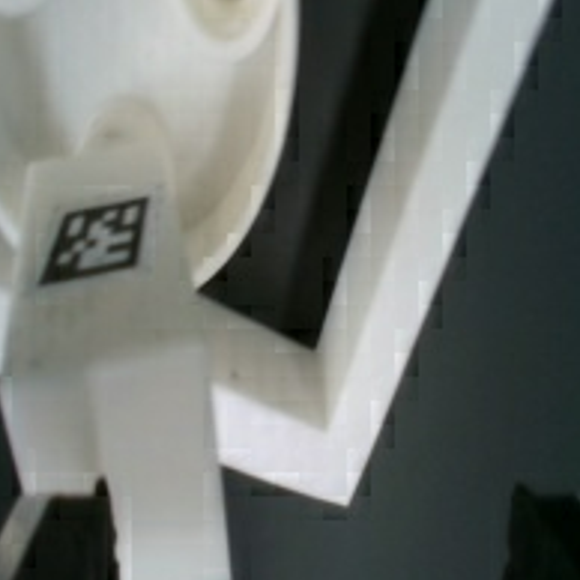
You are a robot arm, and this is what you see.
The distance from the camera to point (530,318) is 219 millimeters.
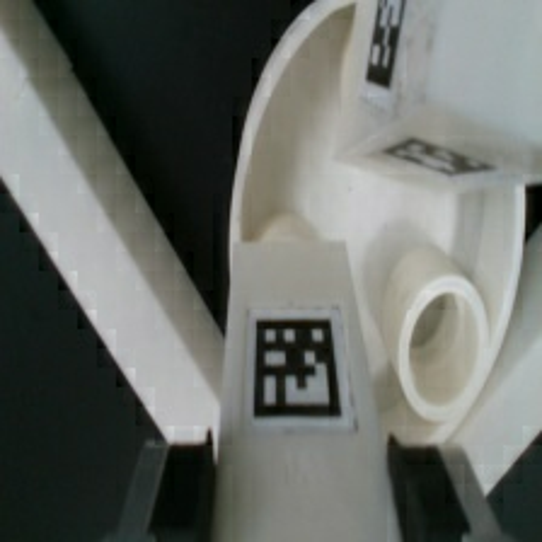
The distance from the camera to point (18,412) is 173 millimeters.
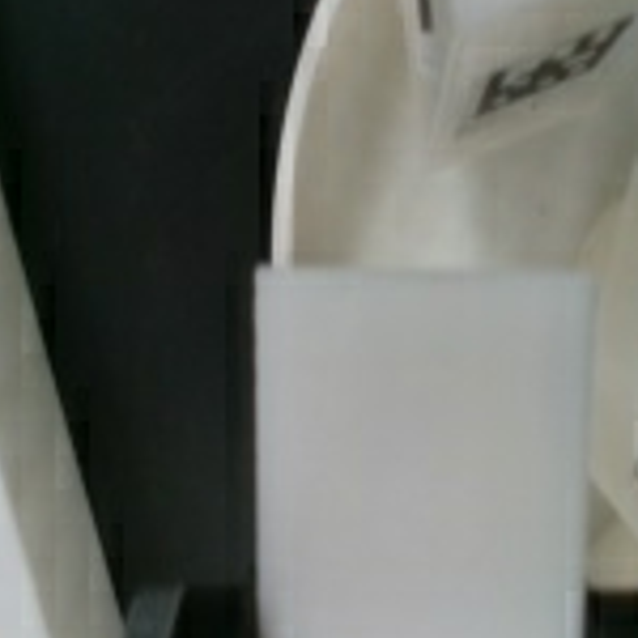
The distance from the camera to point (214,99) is 163 millimeters.
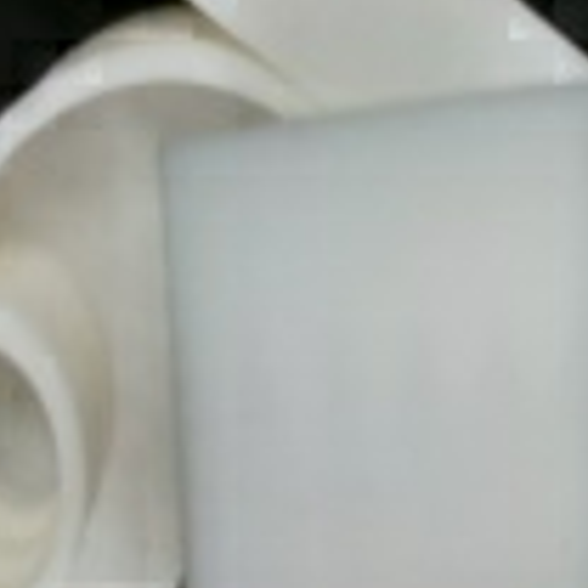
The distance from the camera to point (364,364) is 83 millimeters.
